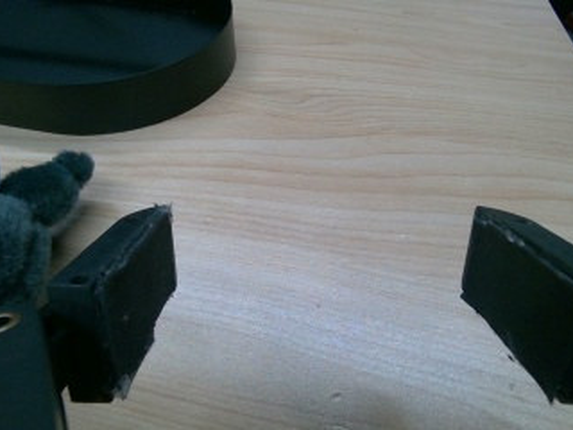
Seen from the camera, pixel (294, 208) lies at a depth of 173 mm.
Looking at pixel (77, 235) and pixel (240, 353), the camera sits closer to pixel (240, 353).
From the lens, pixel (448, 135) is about 208 mm away.
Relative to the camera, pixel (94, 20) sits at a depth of 281 mm.
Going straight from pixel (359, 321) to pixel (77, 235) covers 118 mm.
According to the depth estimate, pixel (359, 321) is 139 mm from the camera.
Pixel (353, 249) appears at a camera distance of 159 mm.
